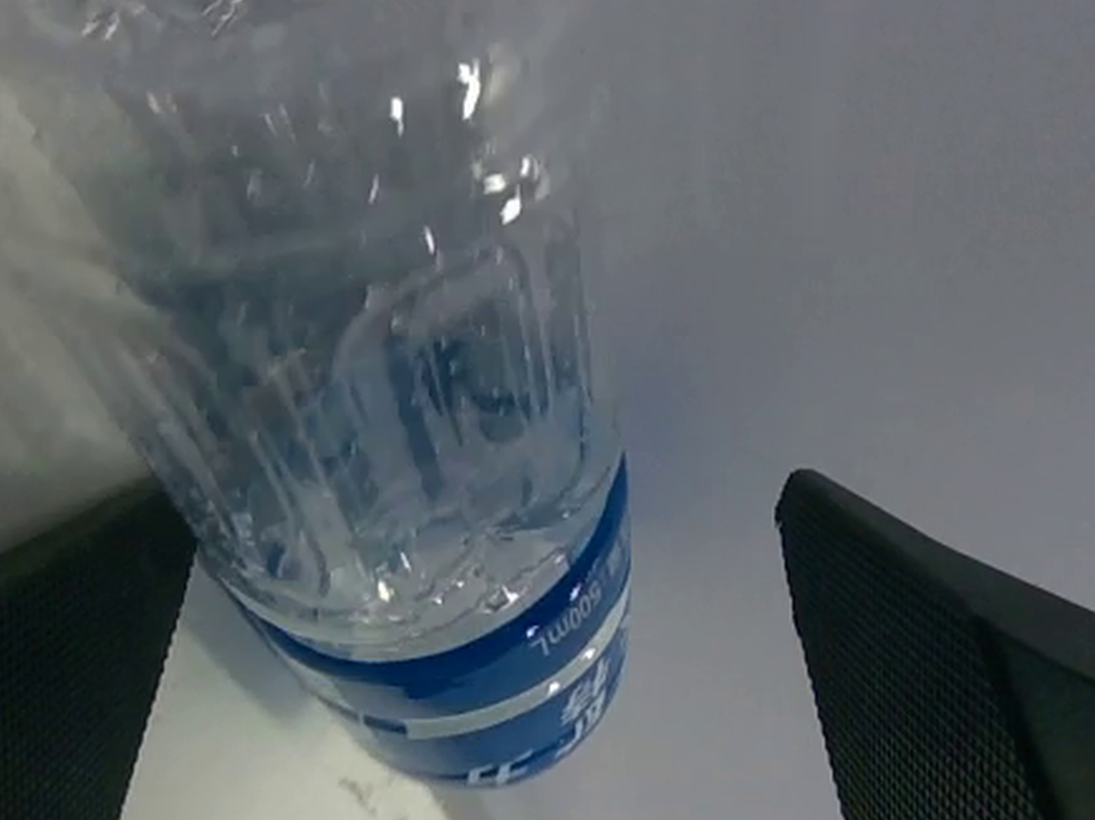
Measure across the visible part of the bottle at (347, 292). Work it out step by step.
True span: about 6.7 cm
Opposite edges: (72, 348), (582, 246)
Span in pixels = sqrt((582 - 72)^2 + (348 - 246)^2) = 520 px
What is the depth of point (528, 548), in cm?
13.8
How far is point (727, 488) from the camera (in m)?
0.18
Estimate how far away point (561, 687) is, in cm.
15.3
